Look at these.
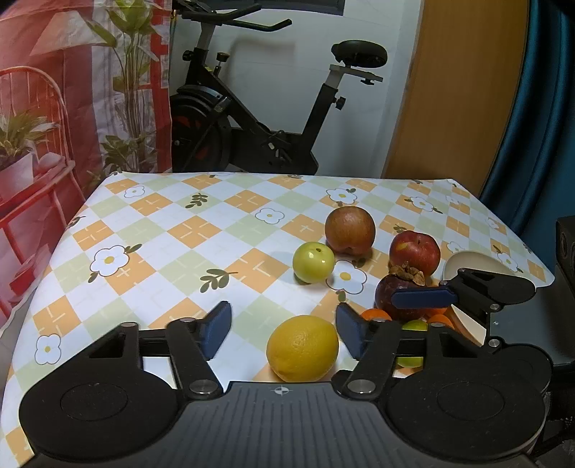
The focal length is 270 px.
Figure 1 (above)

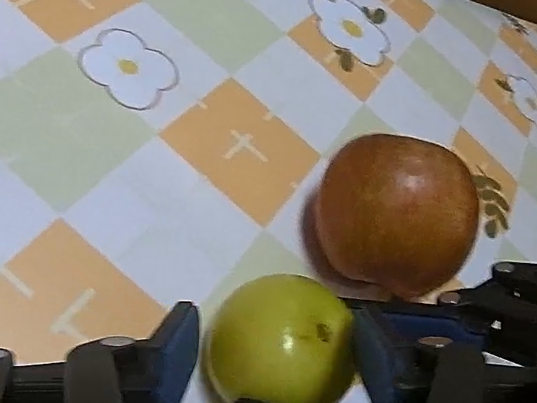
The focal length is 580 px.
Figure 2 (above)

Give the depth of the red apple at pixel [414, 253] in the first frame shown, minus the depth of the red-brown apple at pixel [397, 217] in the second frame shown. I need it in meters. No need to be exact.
0.09 m.
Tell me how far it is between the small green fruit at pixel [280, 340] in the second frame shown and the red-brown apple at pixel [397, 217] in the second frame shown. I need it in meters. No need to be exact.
0.06 m.
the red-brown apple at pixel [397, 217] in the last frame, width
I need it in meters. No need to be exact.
0.06 m.
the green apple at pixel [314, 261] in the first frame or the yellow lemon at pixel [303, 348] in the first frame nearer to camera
The yellow lemon.
